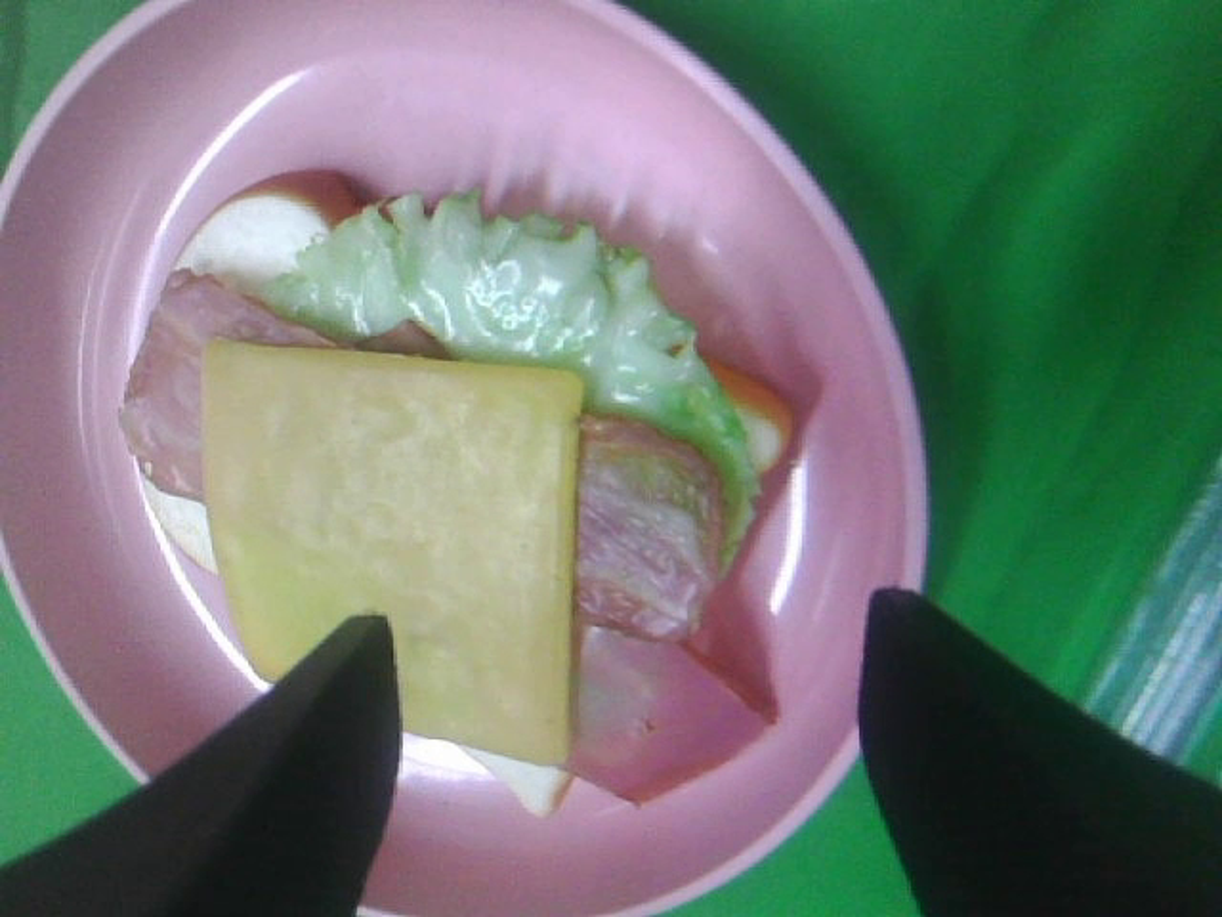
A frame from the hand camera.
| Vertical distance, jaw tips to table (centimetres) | 9.5 |
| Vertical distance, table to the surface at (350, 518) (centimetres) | 2.9 |
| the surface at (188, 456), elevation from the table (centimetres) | 2.8 |
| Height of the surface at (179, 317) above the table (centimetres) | 2.8 |
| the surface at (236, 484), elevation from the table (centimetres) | 3.0 |
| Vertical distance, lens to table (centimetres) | 20.0 |
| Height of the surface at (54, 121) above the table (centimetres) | 3.2 |
